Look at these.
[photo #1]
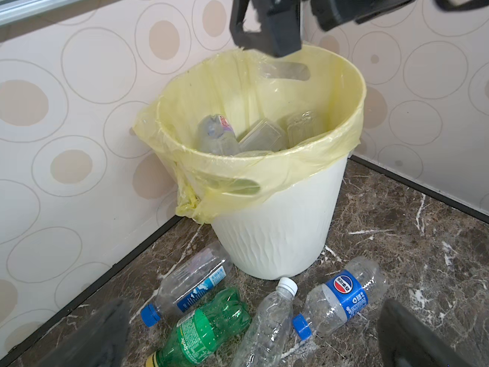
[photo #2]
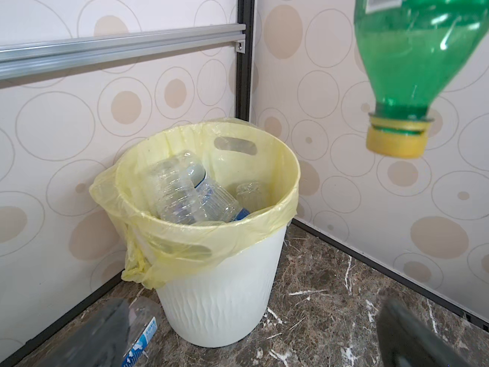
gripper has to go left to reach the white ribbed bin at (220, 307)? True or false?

true

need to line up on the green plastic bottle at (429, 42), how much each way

right: 7.5 cm, up: 8.5 cm

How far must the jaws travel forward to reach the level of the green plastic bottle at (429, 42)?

5.4 cm

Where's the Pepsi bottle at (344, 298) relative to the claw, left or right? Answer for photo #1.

right

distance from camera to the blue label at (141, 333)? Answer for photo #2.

41.5 cm

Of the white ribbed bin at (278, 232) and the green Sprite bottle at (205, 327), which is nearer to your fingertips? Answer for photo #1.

the white ribbed bin

